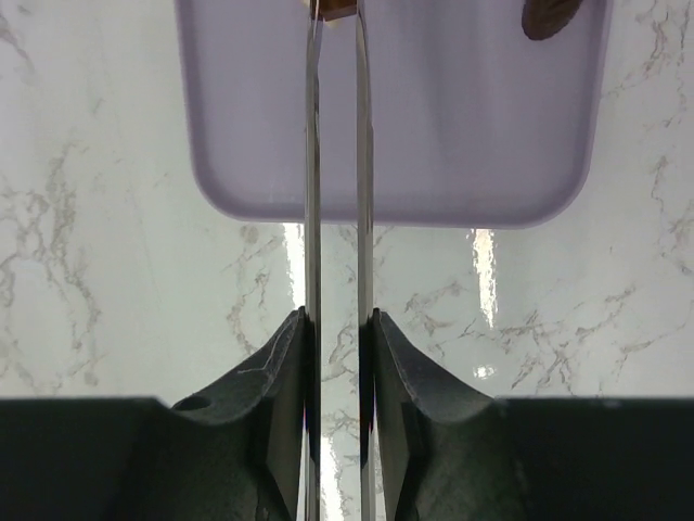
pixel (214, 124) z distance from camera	25.8 centimeters.
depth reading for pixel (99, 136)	27.9 centimeters.
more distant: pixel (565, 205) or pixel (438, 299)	Pixel (438, 299).
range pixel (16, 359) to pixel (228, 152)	26.8 centimeters.
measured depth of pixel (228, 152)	26.1 centimeters.
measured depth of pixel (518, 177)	23.0 centimeters.
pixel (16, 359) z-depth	35.2 centimeters.
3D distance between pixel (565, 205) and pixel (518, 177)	2.8 centimeters.
